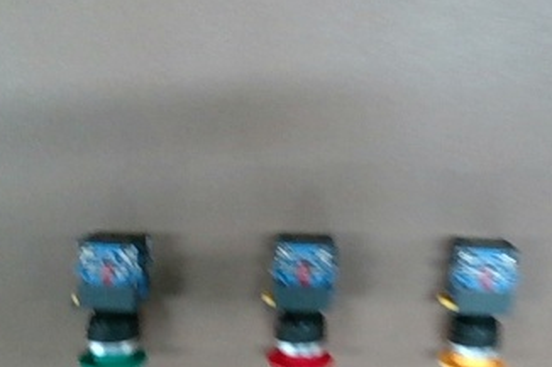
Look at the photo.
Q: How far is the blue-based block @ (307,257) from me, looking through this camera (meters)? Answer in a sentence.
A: The range from the camera to the blue-based block @ (307,257) is 0.36 meters.
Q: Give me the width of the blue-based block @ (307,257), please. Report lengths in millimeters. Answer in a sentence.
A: The true width of the blue-based block @ (307,257) is 36 millimeters.
